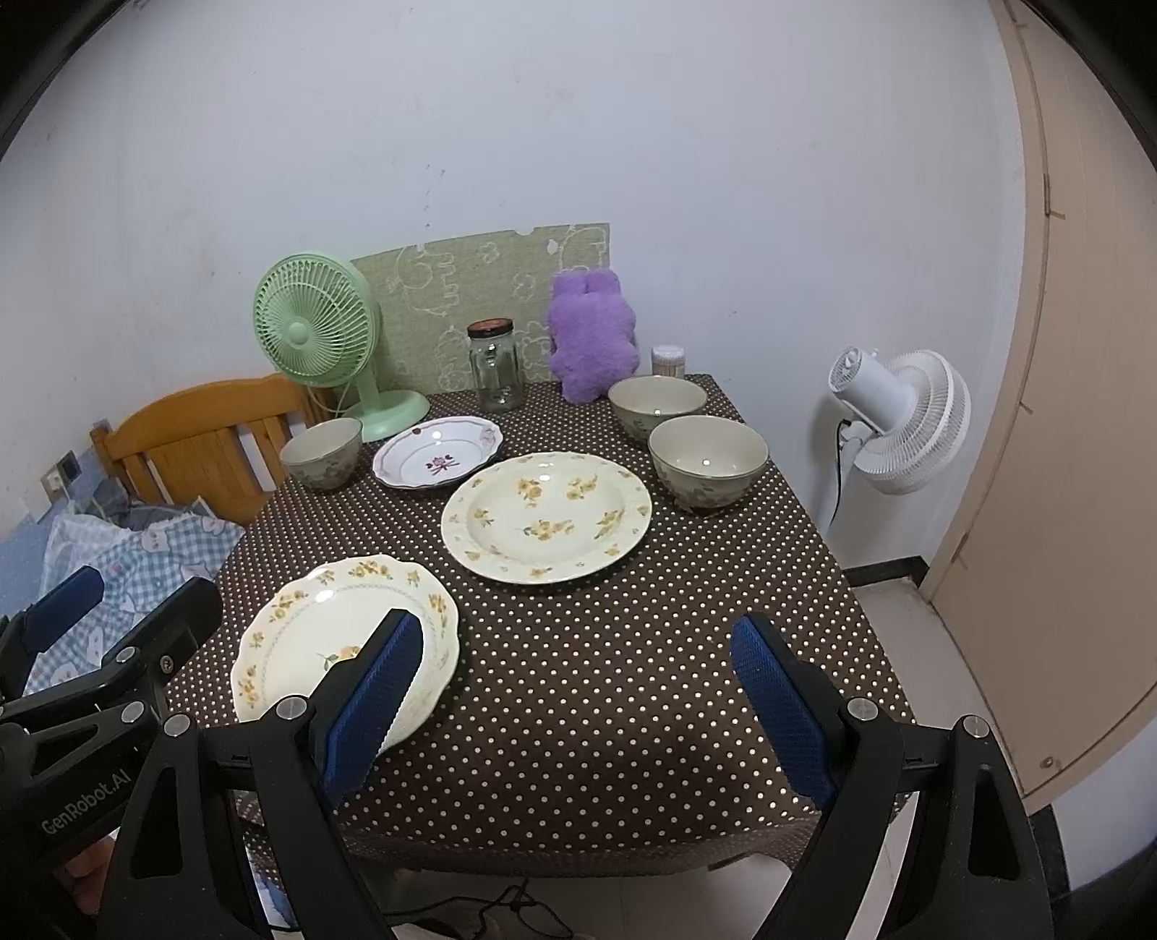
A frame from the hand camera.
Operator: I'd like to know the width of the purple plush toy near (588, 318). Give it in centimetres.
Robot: 12.6 cm
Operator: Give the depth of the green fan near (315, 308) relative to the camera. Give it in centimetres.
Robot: 48.6 cm
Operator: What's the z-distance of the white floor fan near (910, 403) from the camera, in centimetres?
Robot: 60.4 cm
